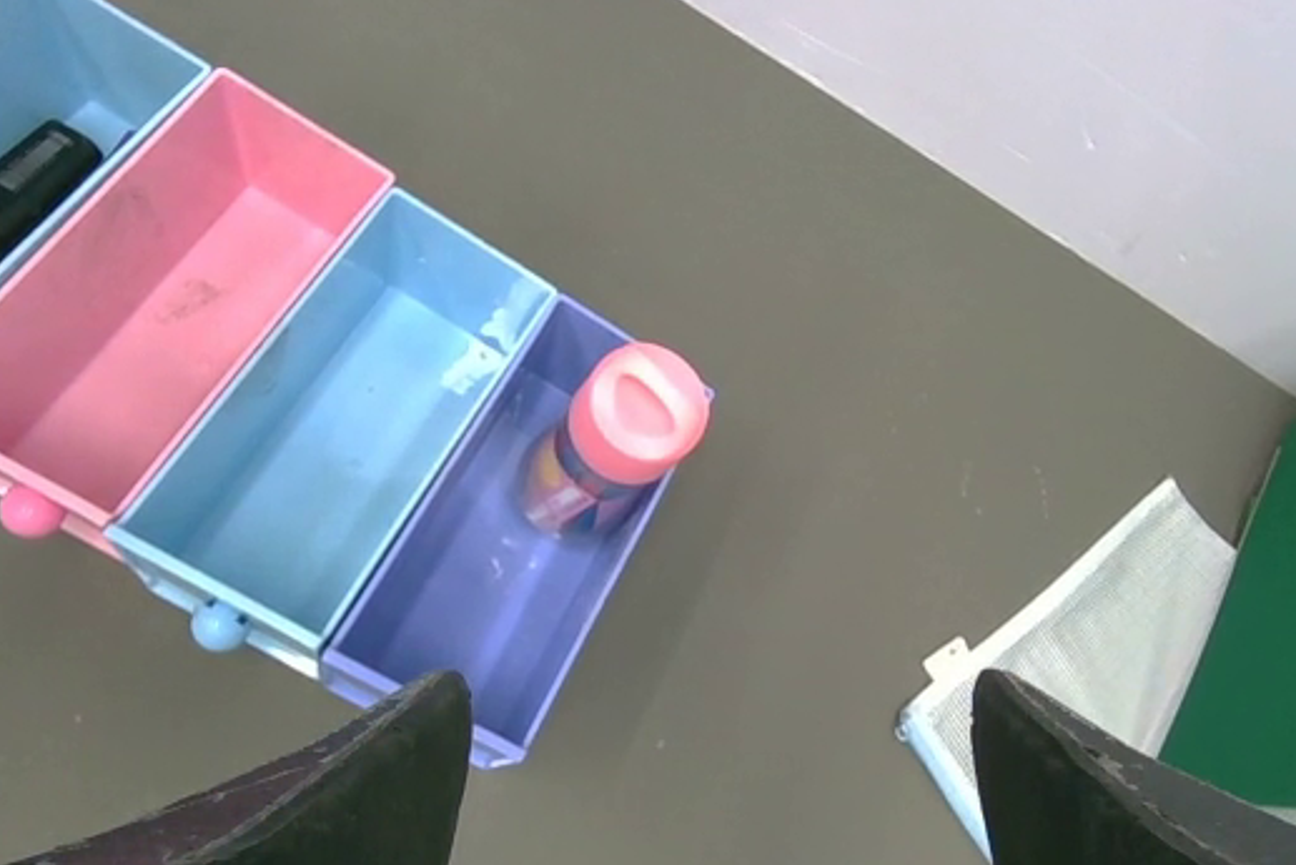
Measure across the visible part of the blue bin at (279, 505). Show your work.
Real size: about 18.1 cm
Opposite edges: (193, 633), (454, 226)
Size in pixels = sqrt((454 - 193)^2 + (633 - 226)^2) = 483 px
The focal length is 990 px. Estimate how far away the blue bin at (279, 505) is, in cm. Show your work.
Distance = focal length * real size / size in pixels = 990 * 18.1 / 483 = 37.1 cm
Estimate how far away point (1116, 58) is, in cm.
48.1
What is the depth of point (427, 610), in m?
0.405
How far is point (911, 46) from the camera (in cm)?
52.0
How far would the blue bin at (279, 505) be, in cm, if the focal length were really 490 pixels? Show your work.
Distance = focal length * real size / size in pixels = 490 * 18.1 / 483 = 18.4 cm
